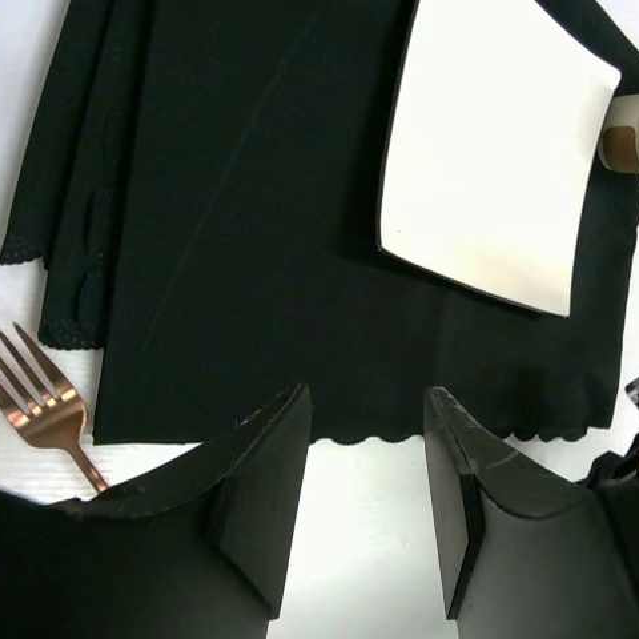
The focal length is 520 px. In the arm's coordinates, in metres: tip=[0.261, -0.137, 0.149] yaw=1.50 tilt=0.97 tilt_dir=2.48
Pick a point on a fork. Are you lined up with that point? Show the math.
Fork: pixel (31, 392)
Going straight down, the gripper lands at: (201, 331)
Error right in the image ≈ -0.072 m
Error up in the image ≈ -0.019 m
Image right, in the arm's axes = (cos(yaw), sin(yaw)) = (cos(1.50), sin(1.50)) = (0.071, 0.997)
Image up, in the arm's axes = (-sin(yaw), cos(yaw)) = (-0.997, 0.071)
Move = error right × image right + error up × image up = -0.072 × (0.071, 0.997) + (-0.019) × (-0.997, 0.071) = (0.014, -0.073) m
New position = tip + move = (0.261, -0.137) + (0.014, -0.073) = (0.275, -0.210) m
Distance to move = √(0.014² + (-0.073)²) = 0.074 m
Lined up (within 0.02 m)? 0.074 ≥ 0.02, so no
